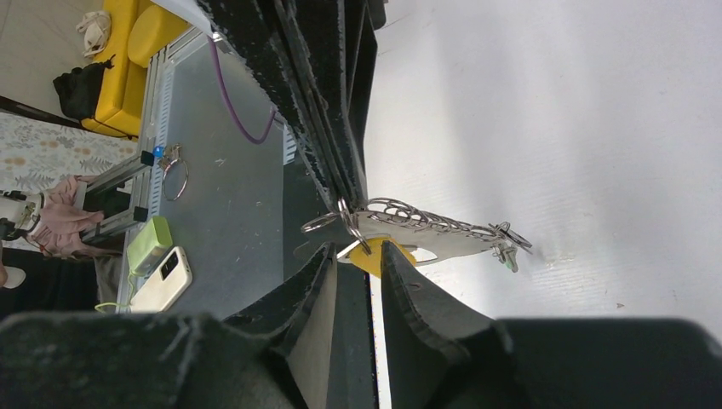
Prompt: Once the image is turned upside down by a half-turn rotation, is the yellow key at (x=372, y=258) on the left or right of the green key at (x=509, y=263)?
[a] right
[b] left
Response: a

Prompt: If a cord tied at the lens exactly reached the yellow key at (x=372, y=258), would it be too short for the green key at (x=509, y=263)?
[a] no
[b] yes
Response: b

Prompt: Suppose the yellow key at (x=372, y=258) leans over sideways onto the green key at (x=509, y=263). Which side of the yellow key at (x=372, y=258) should be propped, left or right, camera's view?
[a] right
[b] left
Response: a

